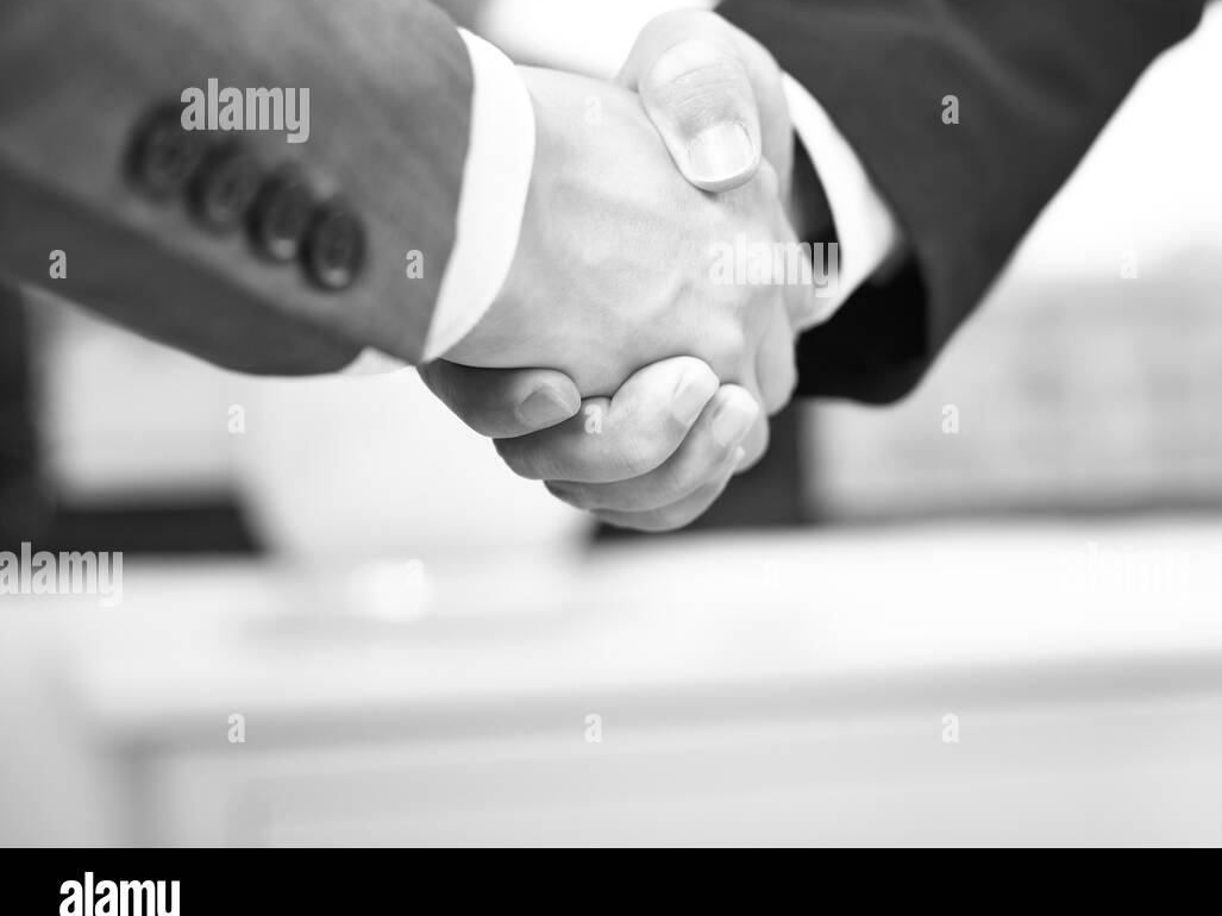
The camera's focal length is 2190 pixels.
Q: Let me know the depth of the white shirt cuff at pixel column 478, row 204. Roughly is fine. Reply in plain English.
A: Looking through the camera, the white shirt cuff at pixel column 478, row 204 is about 17 in away.
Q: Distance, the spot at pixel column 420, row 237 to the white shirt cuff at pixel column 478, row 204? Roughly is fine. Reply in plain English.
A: The Euclidean distance from the spot at pixel column 420, row 237 to the white shirt cuff at pixel column 478, row 204 measures 1 in.
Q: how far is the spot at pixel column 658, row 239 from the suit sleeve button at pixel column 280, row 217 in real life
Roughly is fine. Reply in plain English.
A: Straight-line distance, the suit sleeve button at pixel column 280, row 217 to the spot at pixel column 658, row 239: 5 in.
